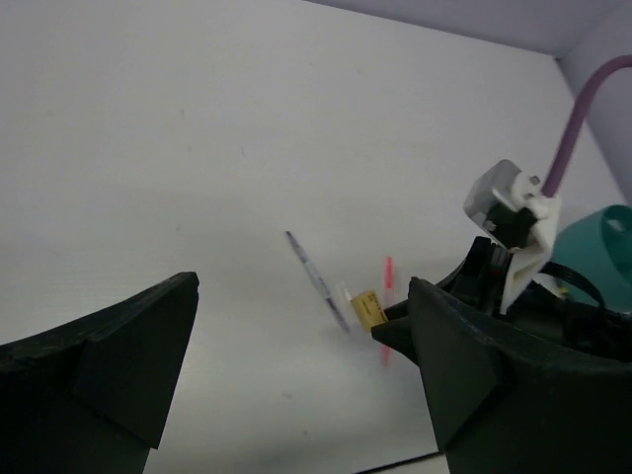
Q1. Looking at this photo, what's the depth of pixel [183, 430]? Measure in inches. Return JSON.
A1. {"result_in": 13.9}

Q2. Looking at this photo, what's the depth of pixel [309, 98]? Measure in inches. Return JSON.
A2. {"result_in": 22.2}

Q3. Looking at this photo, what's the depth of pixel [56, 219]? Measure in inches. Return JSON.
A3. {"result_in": 15.2}

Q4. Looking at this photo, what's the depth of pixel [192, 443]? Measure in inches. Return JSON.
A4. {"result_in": 13.8}

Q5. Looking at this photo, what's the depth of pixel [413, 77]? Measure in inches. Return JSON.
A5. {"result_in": 26.1}

